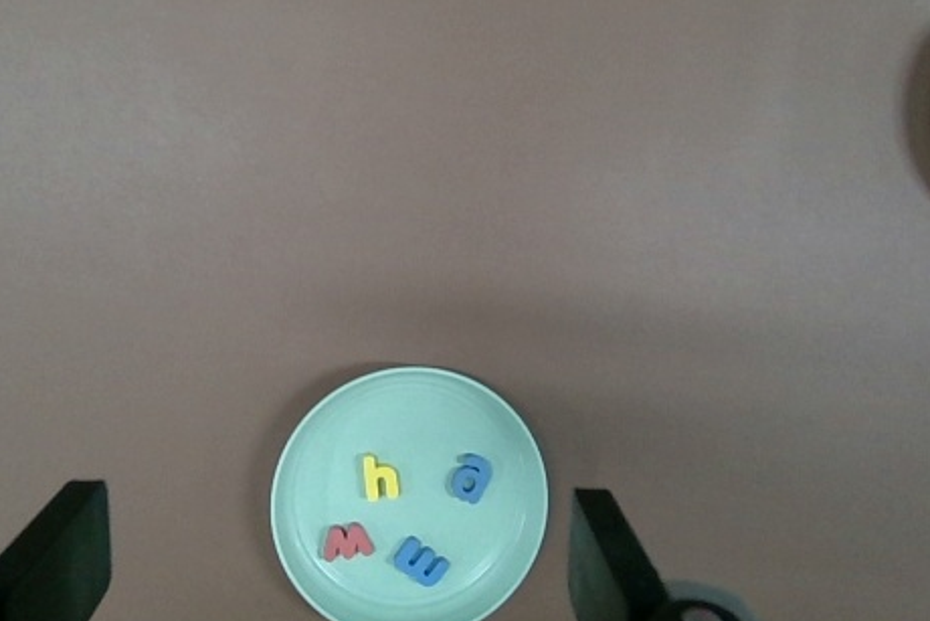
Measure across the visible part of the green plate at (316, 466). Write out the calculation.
Real span ~ 19.8 cm
Opposite edges: (271, 504), (546, 504)
Span in pixels = 546 - 271 = 275 px
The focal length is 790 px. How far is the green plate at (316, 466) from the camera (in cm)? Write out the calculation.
Distance = focal length * real span / span in pixels = 790 * 19.8 / 275 = 56.9 cm
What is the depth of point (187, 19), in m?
0.563
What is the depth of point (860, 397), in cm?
62.1
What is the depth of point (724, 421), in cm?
60.9
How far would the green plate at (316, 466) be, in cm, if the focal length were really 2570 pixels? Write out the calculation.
Distance = focal length * real span / span in pixels = 2570 * 19.8 / 275 = 185.0 cm
